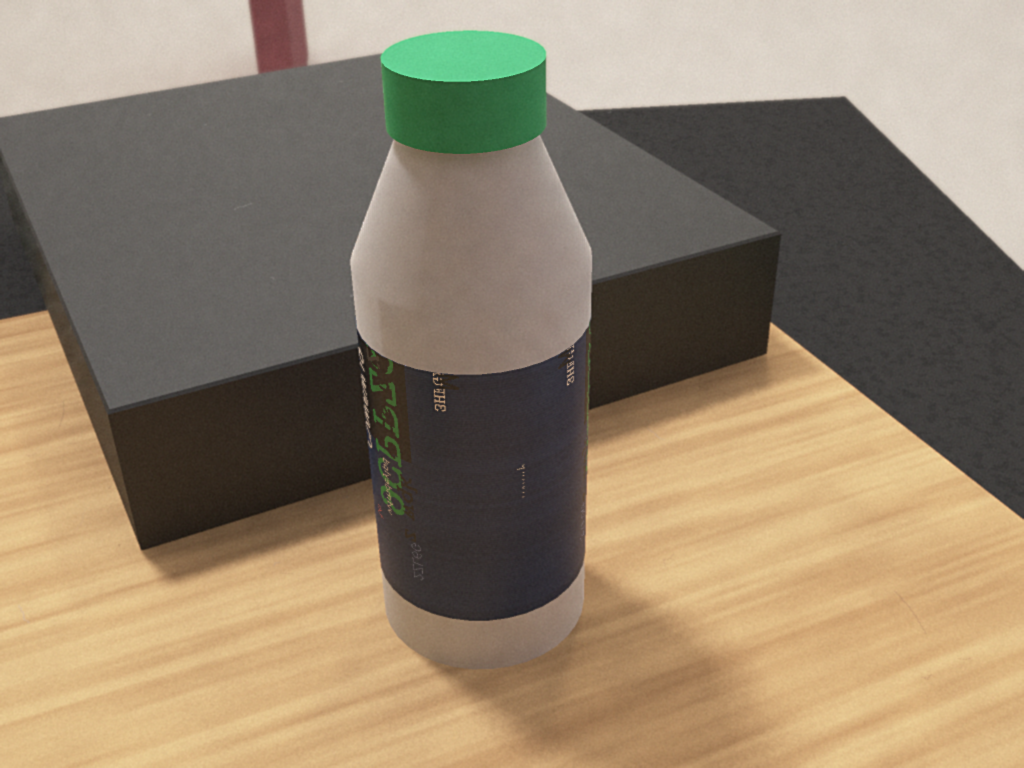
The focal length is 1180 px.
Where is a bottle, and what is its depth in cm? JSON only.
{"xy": [474, 355], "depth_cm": 21.9}
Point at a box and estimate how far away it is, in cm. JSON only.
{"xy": [254, 285], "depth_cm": 32.7}
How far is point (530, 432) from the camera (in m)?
0.232
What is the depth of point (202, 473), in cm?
29.6
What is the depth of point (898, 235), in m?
0.447
